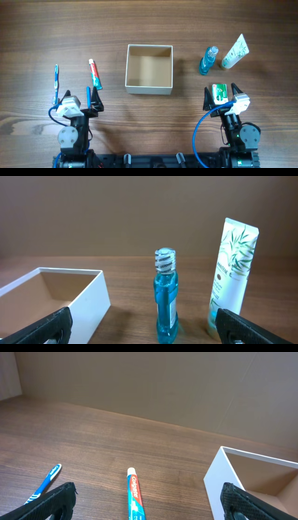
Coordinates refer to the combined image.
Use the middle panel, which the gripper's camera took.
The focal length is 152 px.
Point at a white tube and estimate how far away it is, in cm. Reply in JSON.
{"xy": [232, 273], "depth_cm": 20.7}
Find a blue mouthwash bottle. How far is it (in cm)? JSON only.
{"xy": [165, 297], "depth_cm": 22.3}
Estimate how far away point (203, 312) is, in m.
0.336
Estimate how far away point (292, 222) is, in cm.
49.2
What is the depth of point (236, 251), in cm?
19.7
